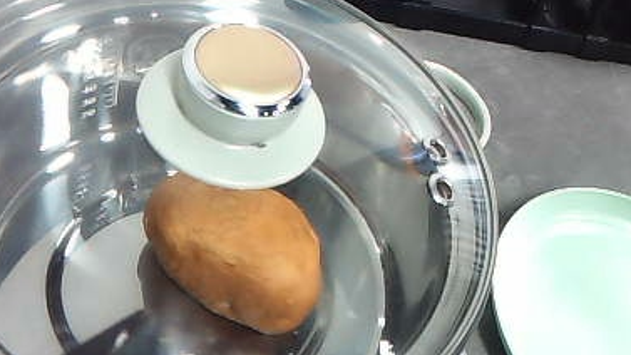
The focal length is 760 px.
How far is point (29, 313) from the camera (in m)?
0.354
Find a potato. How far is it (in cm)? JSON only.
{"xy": [238, 248], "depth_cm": 33.6}
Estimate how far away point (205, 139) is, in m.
0.275
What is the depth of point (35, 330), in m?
0.351
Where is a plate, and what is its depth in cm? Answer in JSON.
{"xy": [588, 257], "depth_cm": 54.3}
